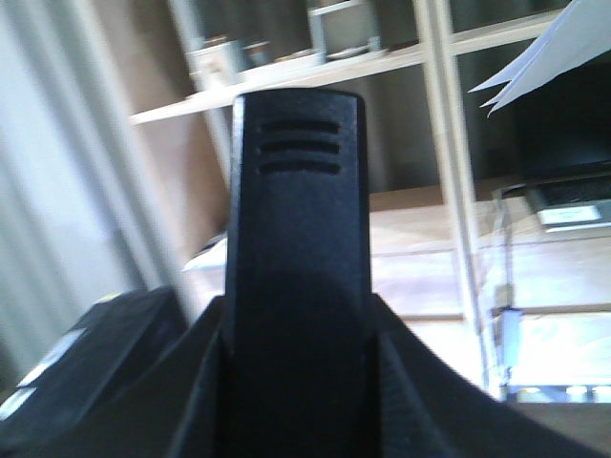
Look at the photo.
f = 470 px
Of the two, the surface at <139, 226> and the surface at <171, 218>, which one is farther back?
The surface at <139, 226>.
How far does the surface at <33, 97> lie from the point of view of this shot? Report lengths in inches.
50.8 in.
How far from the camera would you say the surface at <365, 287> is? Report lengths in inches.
3.9 in.
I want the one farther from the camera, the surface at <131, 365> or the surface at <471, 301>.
The surface at <131, 365>.
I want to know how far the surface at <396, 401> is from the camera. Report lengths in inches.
3.5 in.
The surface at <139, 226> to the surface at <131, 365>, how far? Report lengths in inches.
19.3 in.
